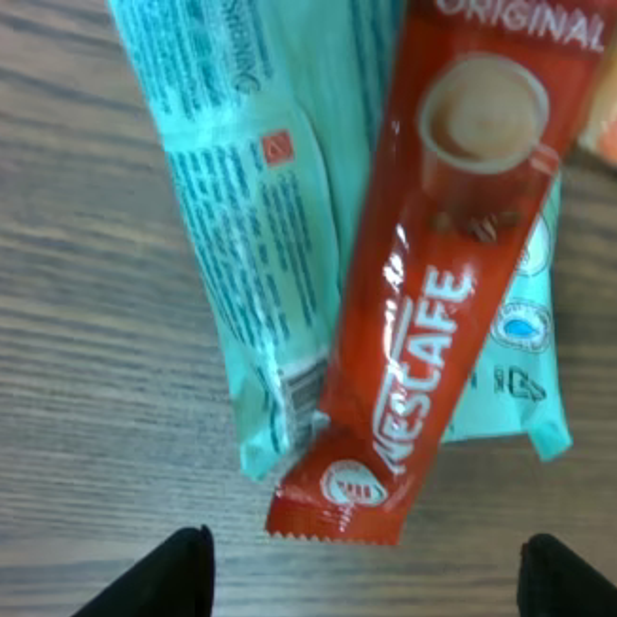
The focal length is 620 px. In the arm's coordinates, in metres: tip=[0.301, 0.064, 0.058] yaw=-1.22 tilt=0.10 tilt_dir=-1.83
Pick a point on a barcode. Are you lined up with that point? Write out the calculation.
Barcode: at (303, 381)
Spot straight below the gripper: (356, 424)
Error right in the picture ≈ -0.011 m
Error up in the picture ≈ 0.005 m
Picture right, in the arm's axes = (cos(yaw), sin(yaw)) = (cos(-1.22), sin(-1.22)) = (0.344, -0.939)
Picture up, in the arm's axes = (-sin(yaw), cos(yaw)) = (0.939, 0.344)
Move = error right × picture right + error up × picture up = -0.011 × (0.344, -0.939) + 0.005 × (0.939, 0.344) = (0.001, 0.012) m
Target = tip + move = (0.301, 0.064) + (0.001, 0.012) = (0.302, 0.076) m
Length of the move = √(0.001² + 0.012²) = 0.012 m
Lined up (within 0.02 m)? 0.012 < 0.02, so yes
